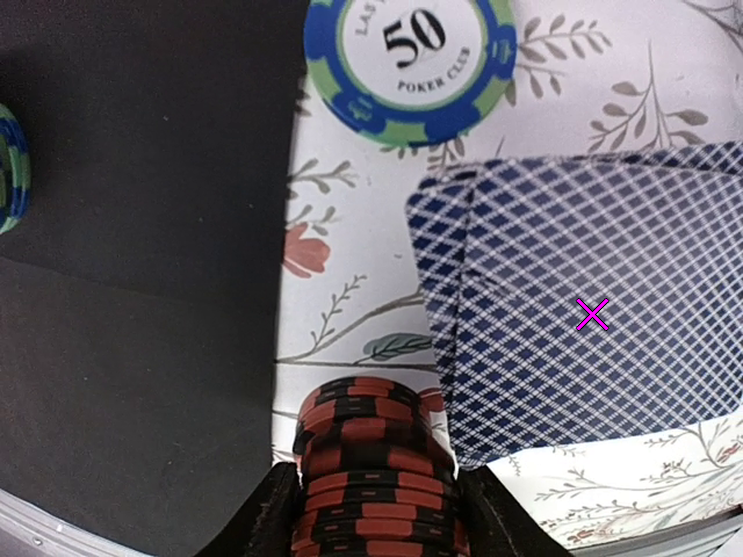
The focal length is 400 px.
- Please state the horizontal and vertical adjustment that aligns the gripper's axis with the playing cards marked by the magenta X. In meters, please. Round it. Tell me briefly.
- Shift it 0.04 m right and 0.05 m up.
